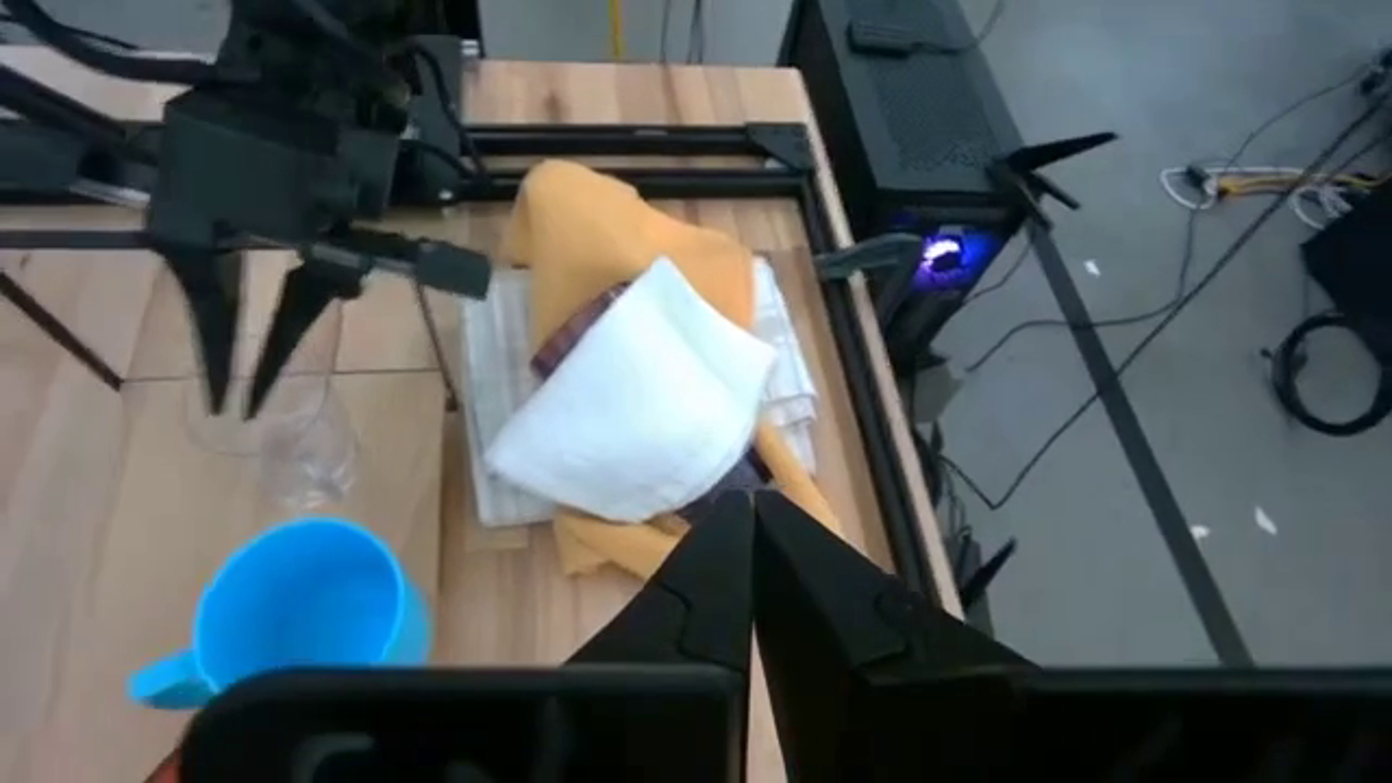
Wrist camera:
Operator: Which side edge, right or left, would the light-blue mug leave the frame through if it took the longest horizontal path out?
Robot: right
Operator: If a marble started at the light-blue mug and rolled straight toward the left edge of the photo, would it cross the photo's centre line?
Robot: no
